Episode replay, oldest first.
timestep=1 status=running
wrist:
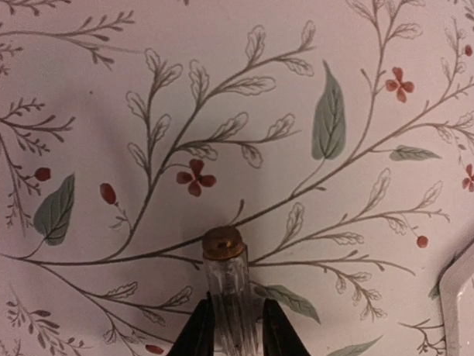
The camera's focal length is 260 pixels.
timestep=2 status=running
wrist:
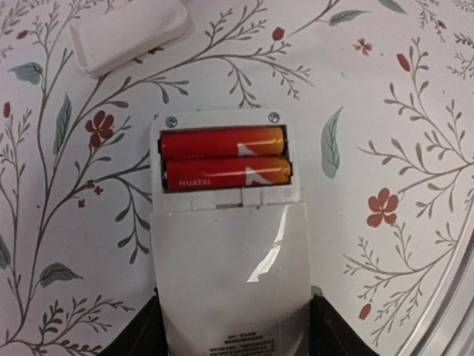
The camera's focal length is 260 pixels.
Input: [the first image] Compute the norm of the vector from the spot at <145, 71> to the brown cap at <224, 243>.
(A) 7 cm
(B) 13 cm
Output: A
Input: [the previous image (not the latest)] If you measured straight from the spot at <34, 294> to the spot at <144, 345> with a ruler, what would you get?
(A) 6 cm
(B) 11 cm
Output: A
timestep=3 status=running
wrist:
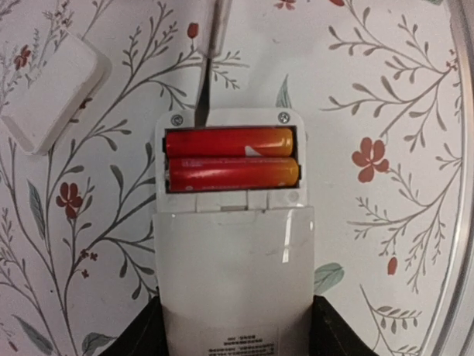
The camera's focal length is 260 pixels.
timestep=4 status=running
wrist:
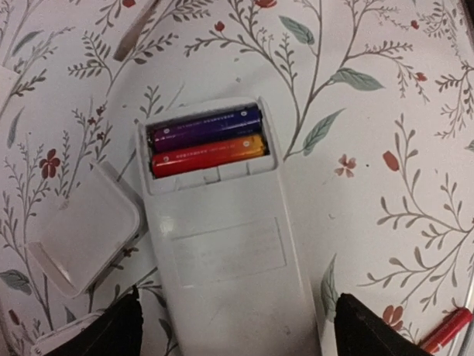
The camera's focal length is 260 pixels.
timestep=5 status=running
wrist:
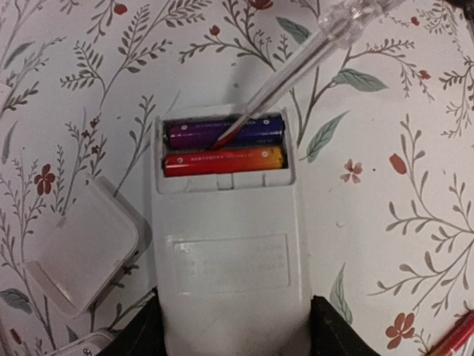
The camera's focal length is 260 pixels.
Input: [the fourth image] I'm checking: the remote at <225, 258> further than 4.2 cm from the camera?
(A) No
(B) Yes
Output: B
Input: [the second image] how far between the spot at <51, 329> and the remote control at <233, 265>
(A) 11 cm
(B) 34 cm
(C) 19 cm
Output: A
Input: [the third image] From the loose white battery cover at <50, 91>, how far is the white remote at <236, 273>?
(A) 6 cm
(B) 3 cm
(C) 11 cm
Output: C
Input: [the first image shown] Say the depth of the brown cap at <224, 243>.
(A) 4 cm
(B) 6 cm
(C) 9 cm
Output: C
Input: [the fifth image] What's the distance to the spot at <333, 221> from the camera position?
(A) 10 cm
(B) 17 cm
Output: A
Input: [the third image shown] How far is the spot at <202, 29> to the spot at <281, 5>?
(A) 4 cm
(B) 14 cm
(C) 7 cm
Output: A
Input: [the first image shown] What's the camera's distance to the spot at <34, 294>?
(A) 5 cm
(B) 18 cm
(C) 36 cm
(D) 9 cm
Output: D
